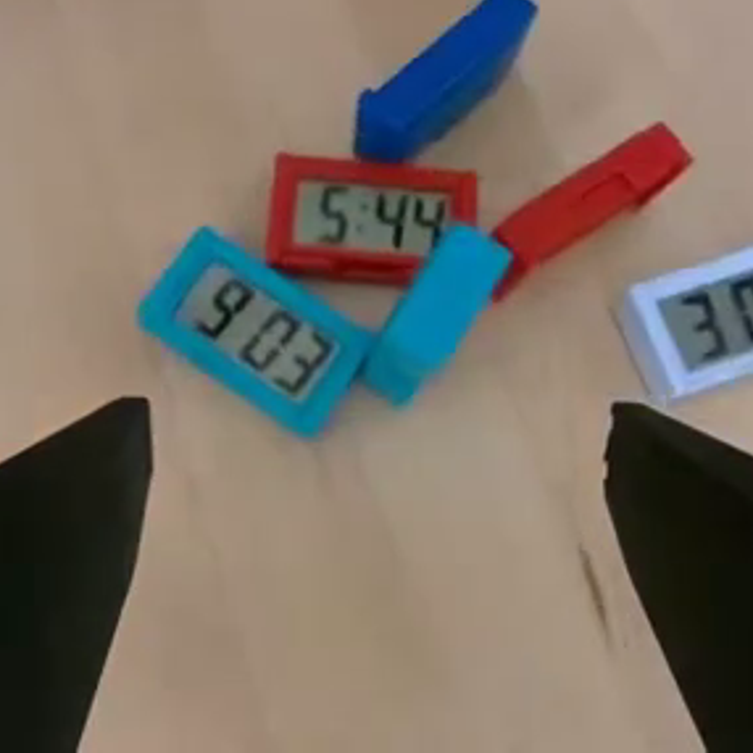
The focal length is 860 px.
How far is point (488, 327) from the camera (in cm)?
26.3
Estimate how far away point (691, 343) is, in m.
0.251
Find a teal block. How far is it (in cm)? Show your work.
Pixel: (441, 311)
Edges: (405, 296), (464, 335)
Size in pixels = √((464 − 405)² + (335 − 296)²) = 71 px
Real size ≈ 1.7 cm
Depth = focal length × real size ÷ size in pixels = 860 × 1.7 ÷ 71 = 20.6 cm
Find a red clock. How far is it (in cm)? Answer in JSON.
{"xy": [369, 222], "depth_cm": 25.7}
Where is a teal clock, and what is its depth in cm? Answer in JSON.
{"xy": [254, 333], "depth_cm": 24.6}
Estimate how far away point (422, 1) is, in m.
0.299
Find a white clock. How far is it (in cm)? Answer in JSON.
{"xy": [738, 314], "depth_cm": 25.3}
